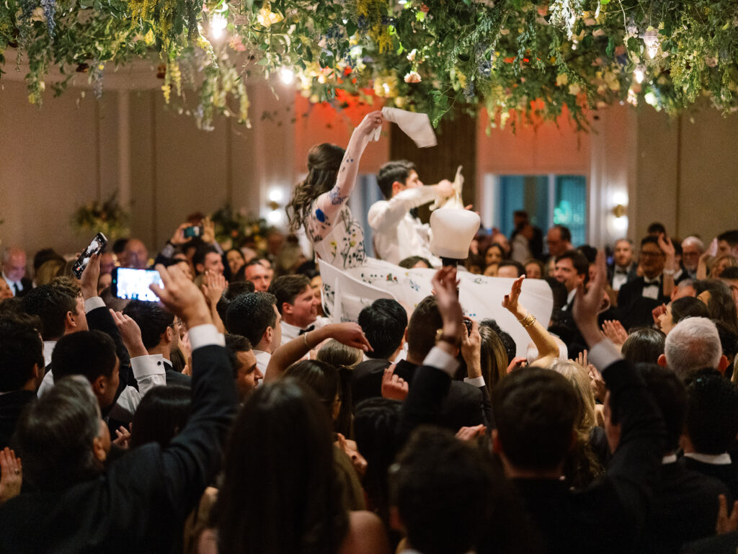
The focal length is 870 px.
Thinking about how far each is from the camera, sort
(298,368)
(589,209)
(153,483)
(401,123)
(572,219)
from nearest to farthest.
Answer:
(153,483) < (298,368) < (401,123) < (589,209) < (572,219)

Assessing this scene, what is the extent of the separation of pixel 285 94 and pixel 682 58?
8163 millimetres

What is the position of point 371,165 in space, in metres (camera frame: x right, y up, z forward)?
(0.04, 1.61, 12.55)

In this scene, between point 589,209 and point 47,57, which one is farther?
point 589,209

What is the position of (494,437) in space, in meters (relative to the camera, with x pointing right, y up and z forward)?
(0.27, -0.34, 1.87)

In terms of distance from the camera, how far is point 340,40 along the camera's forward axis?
434cm

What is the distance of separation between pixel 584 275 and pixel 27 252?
23.7 ft

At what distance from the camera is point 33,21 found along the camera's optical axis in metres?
4.30

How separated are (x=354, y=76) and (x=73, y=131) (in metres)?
7.33

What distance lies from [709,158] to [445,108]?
7.65 m

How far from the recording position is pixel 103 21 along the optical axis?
4484mm

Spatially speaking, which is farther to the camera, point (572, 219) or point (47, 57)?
point (572, 219)

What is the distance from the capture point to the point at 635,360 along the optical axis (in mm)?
3432

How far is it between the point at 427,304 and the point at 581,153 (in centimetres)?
987

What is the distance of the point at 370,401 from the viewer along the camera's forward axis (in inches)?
91.7

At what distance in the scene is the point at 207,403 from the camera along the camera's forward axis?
6.26 ft

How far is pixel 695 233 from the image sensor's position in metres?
10.9

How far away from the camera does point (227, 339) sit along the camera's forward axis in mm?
3154

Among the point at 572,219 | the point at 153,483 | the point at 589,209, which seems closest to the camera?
the point at 153,483

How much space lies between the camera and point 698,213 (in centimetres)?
1091

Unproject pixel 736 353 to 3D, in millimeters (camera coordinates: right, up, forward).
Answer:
(1580, -328, 3746)

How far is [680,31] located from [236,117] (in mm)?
8400

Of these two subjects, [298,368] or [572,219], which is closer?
[298,368]
